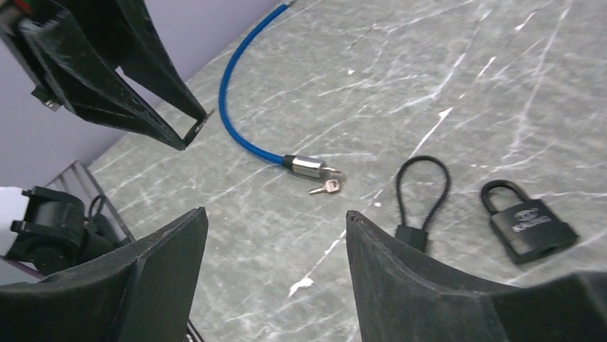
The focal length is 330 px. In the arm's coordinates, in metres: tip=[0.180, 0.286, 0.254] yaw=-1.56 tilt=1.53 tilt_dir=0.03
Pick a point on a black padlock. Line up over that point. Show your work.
Black padlock: at (535, 234)
Going straight down, the gripper lands at: (369, 335)
Offset right in the image ≈ 0.169 m
Offset up in the image ≈ 0.070 m
Image right, in the arm's axes = (cos(yaw), sin(yaw)) = (cos(-1.56), sin(-1.56)) = (0.011, -1.000)
Image up, in the arm's axes = (-sin(yaw), cos(yaw)) = (1.000, 0.011)
Move = offset right × image right + offset up × image up = 0.169 × (0.011, -1.000) + 0.070 × (1.000, 0.011) = (0.072, -0.168) m
Goal = tip + move = (0.180, 0.286) + (0.072, -0.168) = (0.252, 0.118) m
Distance to move = √(0.072² + (-0.168)²) = 0.183 m
Lined up to begin with (within 0.02 m)? 0.183 ≥ 0.02, so no
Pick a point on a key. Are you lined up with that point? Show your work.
Key: at (331, 186)
Going straight down, the gripper lands at: (369, 335)
Offset right in the image ≈ -0.022 m
Offset up in the image ≈ 0.183 m
Image right, in the arm's axes = (cos(yaw), sin(yaw)) = (cos(-1.56), sin(-1.56)) = (0.011, -1.000)
Image up, in the arm's axes = (-sin(yaw), cos(yaw)) = (1.000, 0.011)
Move = offset right × image right + offset up × image up = -0.022 × (0.011, -1.000) + 0.183 × (1.000, 0.011) = (0.183, 0.024) m
Goal = tip + move = (0.180, 0.286) + (0.183, 0.024) = (0.363, 0.310) m
Distance to move = √(0.183² + 0.024²) = 0.185 m
Lined up (within 0.02 m)? 0.185 ≥ 0.02, so no
